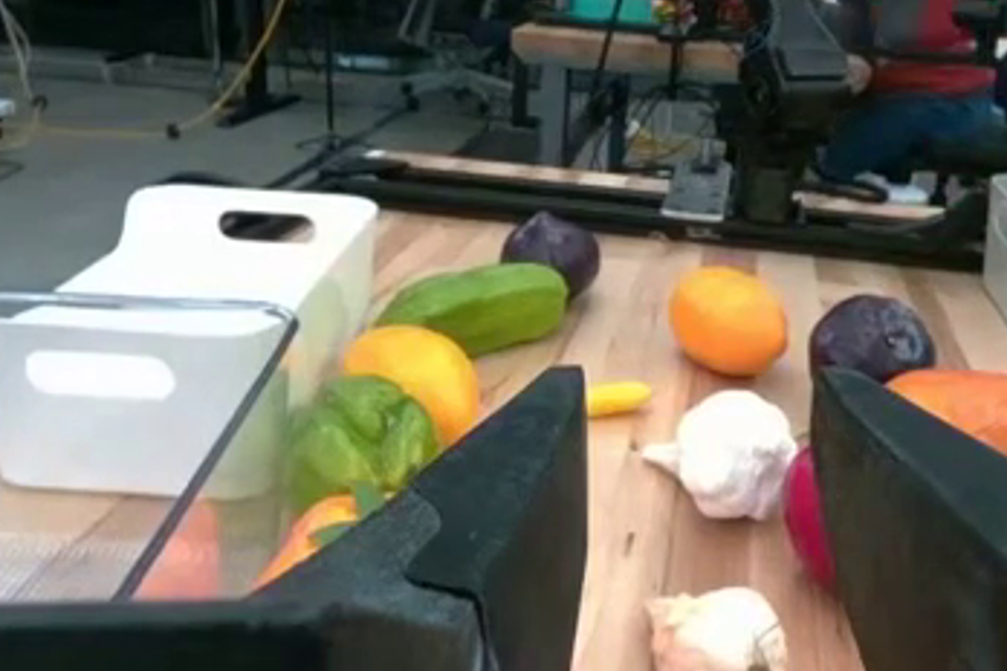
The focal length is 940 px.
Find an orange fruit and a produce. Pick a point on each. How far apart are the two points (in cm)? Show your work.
Orange fruit: at (730, 328), depth ≈ 52.4 cm
Produce: at (716, 634), depth ≈ 29.6 cm
Gap across the image ≈ 8.6 cm
Depth gap = 52.4 - 29.6 = 22.8 cm
Straight-line distance = √(gap across the image² + depth gap²) = √(8.6² + 22.8²) = 24.4 cm
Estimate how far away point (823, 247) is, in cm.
76.1
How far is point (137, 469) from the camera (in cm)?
39.1
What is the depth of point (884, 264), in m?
0.75
